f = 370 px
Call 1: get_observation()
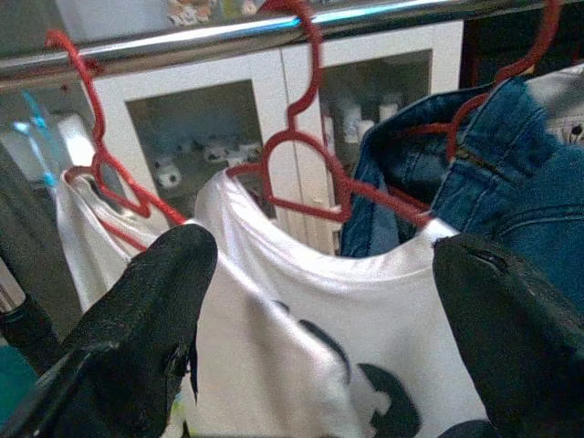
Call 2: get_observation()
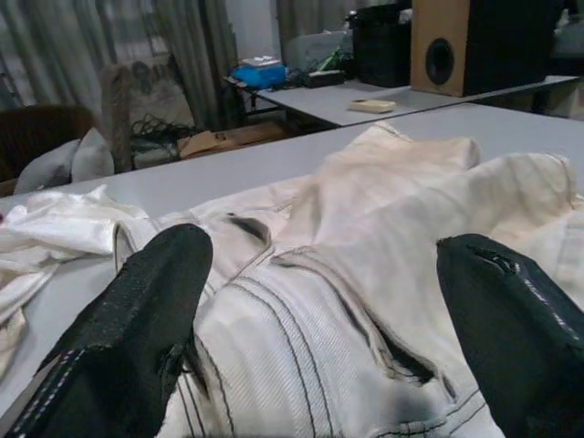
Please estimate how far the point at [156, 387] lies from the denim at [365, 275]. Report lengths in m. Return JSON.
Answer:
{"result_m": 0.146}
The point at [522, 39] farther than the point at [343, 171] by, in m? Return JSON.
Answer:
{"result_m": 0.484}
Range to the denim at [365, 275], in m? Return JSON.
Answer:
{"result_m": 0.200}
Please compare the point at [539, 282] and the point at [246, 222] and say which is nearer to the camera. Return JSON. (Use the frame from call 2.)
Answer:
{"result": "point at [539, 282]"}
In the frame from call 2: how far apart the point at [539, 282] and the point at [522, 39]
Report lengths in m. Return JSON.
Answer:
{"result_m": 1.050}
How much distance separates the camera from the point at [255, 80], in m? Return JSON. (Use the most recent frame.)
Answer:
{"result_m": 1.397}
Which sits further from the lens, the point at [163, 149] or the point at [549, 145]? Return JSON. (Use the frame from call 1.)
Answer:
{"result": "point at [163, 149]"}
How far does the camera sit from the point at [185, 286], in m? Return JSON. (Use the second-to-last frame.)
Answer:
{"result_m": 0.079}
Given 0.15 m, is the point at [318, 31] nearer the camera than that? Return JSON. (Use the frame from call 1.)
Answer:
{"result": false}
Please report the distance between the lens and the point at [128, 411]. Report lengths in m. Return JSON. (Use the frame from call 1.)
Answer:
{"result_m": 0.062}
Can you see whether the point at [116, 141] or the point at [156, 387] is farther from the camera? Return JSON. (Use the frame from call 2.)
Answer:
{"result": "point at [116, 141]"}
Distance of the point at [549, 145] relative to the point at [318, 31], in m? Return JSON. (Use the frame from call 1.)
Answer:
{"result_m": 0.153}
